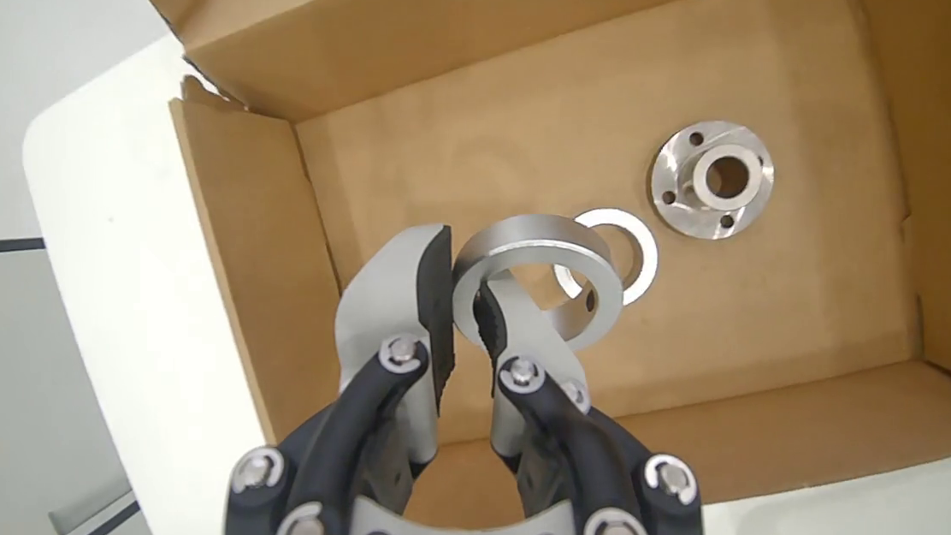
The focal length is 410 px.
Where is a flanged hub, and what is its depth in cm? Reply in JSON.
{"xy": [712, 178], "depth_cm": 19.4}
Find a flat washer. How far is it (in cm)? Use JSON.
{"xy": [645, 255], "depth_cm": 19.4}
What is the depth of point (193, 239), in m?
0.258
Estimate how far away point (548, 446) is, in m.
0.078
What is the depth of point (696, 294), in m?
0.203
